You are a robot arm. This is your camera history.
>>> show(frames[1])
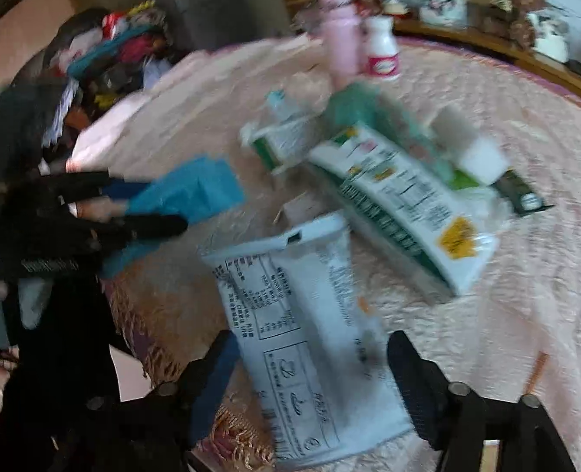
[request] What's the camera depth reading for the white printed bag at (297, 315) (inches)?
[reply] approximately 5 inches
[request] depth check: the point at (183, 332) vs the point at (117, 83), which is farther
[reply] the point at (117, 83)
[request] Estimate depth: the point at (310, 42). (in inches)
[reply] approximately 25 inches
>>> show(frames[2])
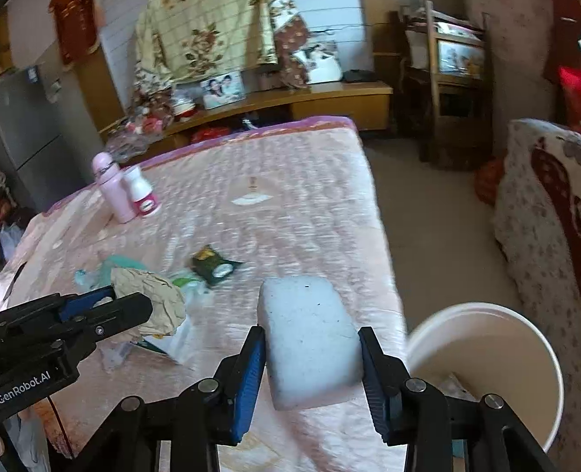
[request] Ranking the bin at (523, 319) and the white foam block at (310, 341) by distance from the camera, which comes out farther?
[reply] the bin
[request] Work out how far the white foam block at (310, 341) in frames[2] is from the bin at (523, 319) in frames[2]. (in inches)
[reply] approximately 15 inches
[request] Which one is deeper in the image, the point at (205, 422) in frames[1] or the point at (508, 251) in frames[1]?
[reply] the point at (508, 251) in frames[1]
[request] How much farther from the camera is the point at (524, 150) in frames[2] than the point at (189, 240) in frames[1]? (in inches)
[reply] 11 inches
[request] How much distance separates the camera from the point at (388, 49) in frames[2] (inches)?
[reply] approximately 50 inches
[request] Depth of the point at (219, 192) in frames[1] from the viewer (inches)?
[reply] approximately 7 inches
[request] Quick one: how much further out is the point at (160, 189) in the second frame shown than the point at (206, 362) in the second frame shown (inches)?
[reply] approximately 14 inches
